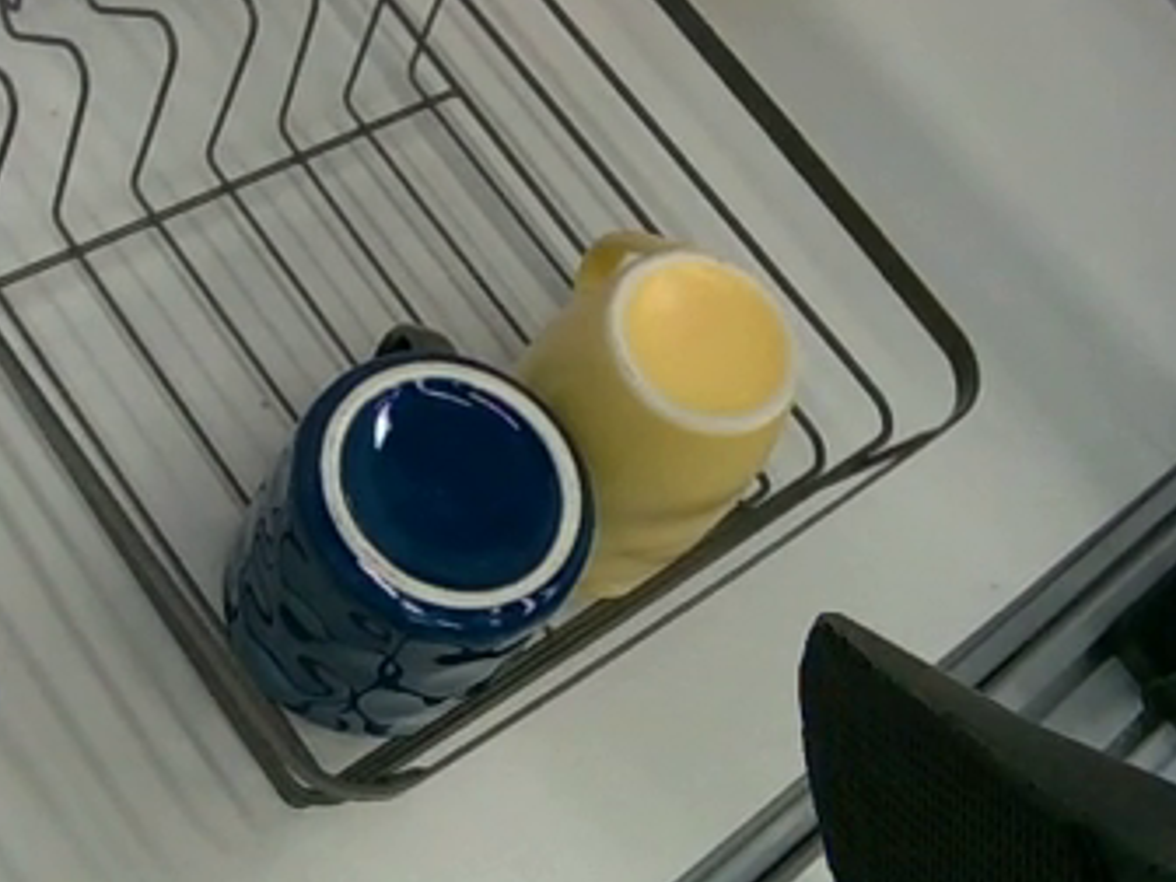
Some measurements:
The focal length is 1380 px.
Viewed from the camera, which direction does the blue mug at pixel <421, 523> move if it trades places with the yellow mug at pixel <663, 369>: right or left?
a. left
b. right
b
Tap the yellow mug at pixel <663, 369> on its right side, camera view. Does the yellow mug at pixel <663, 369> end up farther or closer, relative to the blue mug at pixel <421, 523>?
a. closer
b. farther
a
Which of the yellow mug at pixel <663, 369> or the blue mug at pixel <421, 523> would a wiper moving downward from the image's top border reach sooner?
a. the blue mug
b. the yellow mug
b
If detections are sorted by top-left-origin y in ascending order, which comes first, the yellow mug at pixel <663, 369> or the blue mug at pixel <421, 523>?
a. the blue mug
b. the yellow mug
b
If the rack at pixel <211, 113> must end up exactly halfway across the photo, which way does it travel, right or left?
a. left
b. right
b
